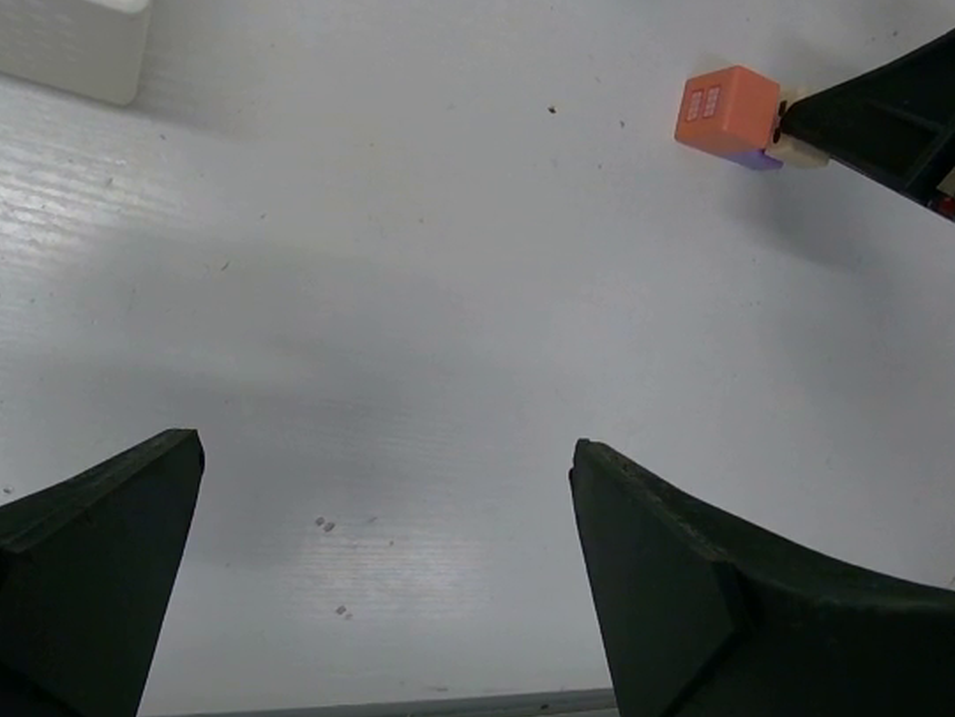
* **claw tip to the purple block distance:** 28.3 centimetres.
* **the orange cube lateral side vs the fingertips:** Right.
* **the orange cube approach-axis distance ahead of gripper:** 20.0 centimetres.
